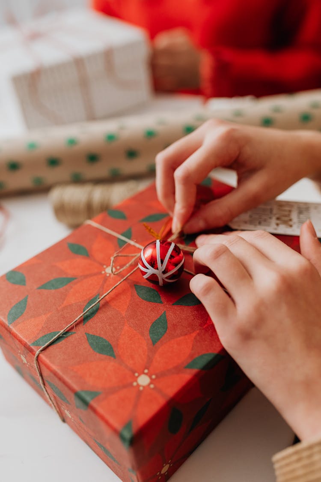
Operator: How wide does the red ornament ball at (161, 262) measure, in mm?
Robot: roughly 31 mm
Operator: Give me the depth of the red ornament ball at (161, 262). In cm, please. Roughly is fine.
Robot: roughly 42 cm
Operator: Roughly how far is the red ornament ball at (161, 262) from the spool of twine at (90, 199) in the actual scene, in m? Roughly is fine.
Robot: roughly 0.18 m
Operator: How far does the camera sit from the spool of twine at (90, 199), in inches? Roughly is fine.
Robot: roughly 23 in
